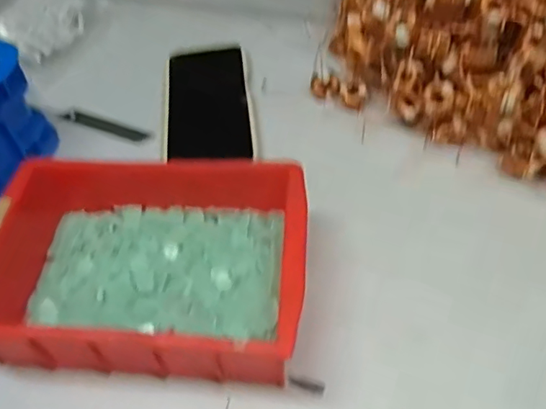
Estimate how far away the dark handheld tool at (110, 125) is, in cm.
49.0
